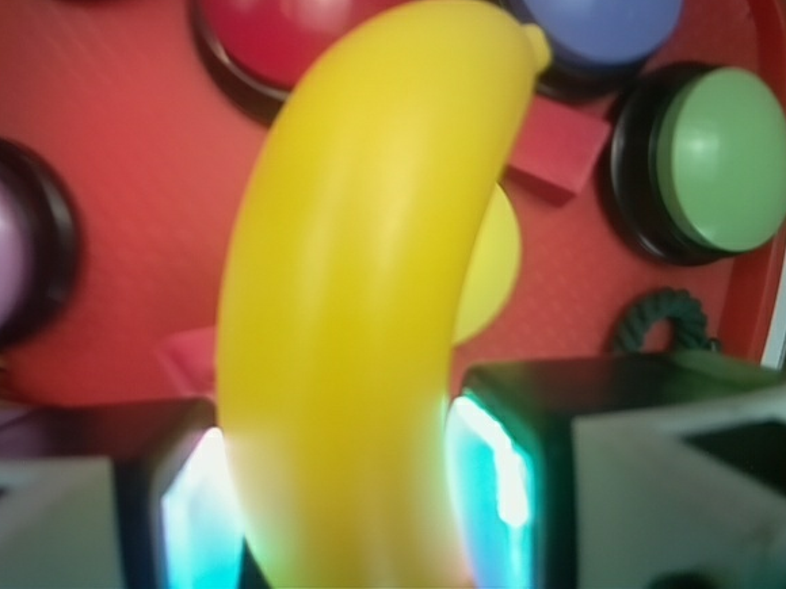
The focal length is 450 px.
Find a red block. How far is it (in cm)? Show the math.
Position in the image: (556, 156)
Endpoints: (536, 194), (574, 110)
Apparent span = √((574 − 536)² + (194 − 110)²) = 92 px
Actual span ≈ 3.4 cm
Depth = focal length × actual span / apparent span = 450 × 3.4 / 92 = 16.6 cm
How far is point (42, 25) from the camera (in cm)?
16.0
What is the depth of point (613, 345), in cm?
19.1
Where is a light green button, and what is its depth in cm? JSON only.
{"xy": [724, 156], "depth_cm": 15.3}
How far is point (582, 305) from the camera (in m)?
0.19
